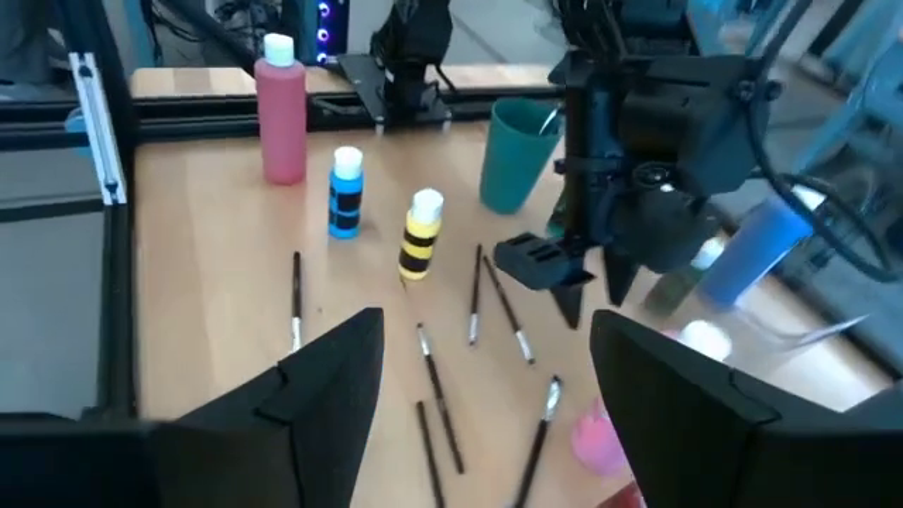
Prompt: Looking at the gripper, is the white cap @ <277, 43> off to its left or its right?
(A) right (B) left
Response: (B)

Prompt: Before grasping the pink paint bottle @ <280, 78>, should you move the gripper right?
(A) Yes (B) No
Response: (B)

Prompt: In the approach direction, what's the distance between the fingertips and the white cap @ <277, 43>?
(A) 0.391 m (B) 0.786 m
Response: (A)

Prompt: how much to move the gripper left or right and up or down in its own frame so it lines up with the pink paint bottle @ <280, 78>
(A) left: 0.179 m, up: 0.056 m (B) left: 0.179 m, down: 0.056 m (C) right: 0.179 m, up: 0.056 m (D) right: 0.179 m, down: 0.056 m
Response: (A)

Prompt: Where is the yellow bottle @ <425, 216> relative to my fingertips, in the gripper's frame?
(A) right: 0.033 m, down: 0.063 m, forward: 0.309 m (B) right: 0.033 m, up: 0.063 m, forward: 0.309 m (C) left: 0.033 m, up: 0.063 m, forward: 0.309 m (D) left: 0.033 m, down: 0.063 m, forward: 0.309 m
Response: (D)

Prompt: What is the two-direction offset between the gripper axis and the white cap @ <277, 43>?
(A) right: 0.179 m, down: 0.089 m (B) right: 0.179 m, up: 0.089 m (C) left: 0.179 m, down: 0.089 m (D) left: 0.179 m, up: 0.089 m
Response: (D)

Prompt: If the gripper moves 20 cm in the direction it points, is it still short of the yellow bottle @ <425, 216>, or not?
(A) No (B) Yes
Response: (B)

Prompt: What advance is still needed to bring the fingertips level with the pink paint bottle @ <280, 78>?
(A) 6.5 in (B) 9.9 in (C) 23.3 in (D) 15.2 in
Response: (D)

